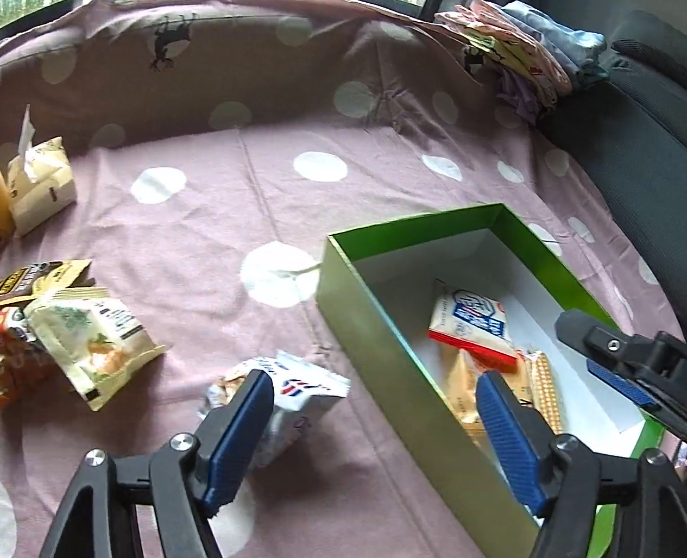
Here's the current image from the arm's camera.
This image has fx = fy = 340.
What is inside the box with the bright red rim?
The box's rim is green, not red, and it holds a few small packaged items.

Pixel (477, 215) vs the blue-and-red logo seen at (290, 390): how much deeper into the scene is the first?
I'd say 13 centimetres.

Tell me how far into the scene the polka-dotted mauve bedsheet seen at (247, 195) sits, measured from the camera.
Roughly 34 centimetres.

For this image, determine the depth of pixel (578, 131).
Looks like 59 centimetres.

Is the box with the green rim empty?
No, there are some packaged items inside it.

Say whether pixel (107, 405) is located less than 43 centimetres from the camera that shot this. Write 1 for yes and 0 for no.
1

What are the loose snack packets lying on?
A mauve cloth with pale polka dots

